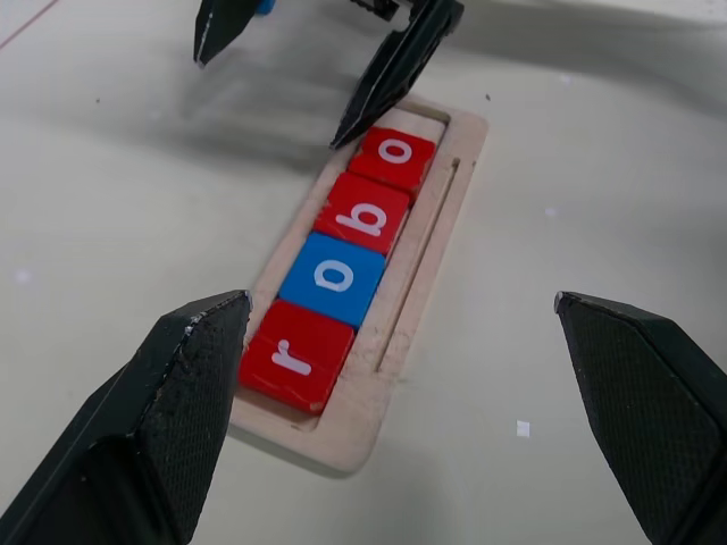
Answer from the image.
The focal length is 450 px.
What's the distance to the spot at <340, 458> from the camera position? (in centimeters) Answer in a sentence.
The depth of the spot at <340, 458> is 13.6 centimeters.
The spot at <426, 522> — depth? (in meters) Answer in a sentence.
The camera is separated from the spot at <426, 522> by 0.130 meters.
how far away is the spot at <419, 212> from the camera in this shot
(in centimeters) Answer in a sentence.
The spot at <419, 212> lies at roughly 18.4 centimeters from the camera.
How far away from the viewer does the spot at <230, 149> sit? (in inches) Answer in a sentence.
The distance between the lens and the spot at <230, 149> is 7.8 inches.
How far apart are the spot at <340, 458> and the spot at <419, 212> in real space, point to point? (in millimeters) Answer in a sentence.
A straight line from the spot at <340, 458> to the spot at <419, 212> would be 99 millimeters long.
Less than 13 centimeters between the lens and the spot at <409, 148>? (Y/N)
N
